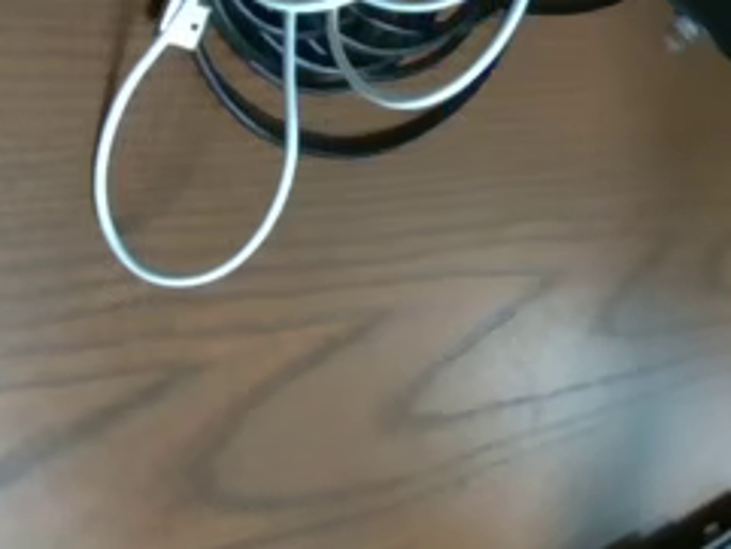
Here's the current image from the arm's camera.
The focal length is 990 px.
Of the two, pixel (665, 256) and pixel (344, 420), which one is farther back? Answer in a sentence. Pixel (665, 256) lies farther out.
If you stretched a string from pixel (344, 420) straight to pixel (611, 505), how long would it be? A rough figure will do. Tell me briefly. Estimated: 243mm.
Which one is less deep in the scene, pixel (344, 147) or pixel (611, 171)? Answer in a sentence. Pixel (344, 147) sits closer.
